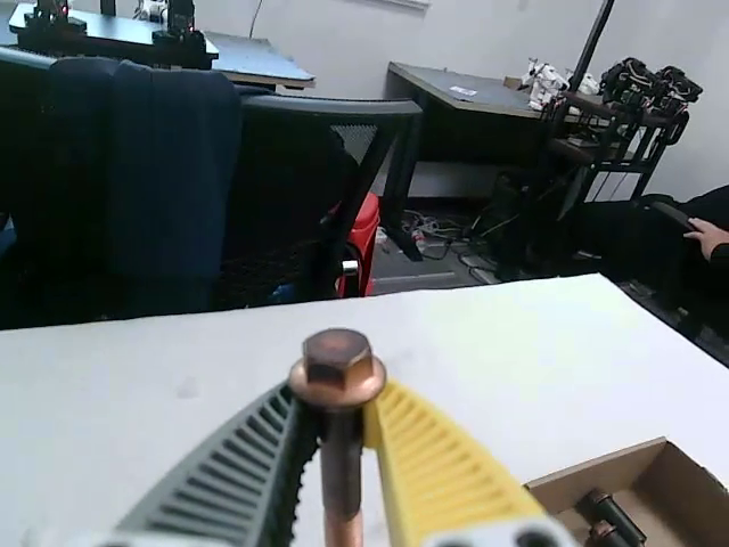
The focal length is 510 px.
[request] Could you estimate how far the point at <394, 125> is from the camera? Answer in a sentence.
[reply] In this image, the depth of the point at <394, 125> is roughly 0.81m.
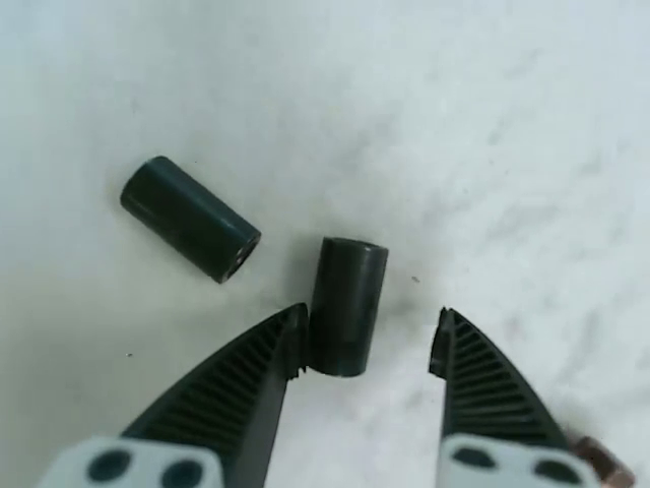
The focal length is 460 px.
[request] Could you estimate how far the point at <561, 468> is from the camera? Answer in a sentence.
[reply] In this image, the depth of the point at <561, 468> is roughly 0.07m.
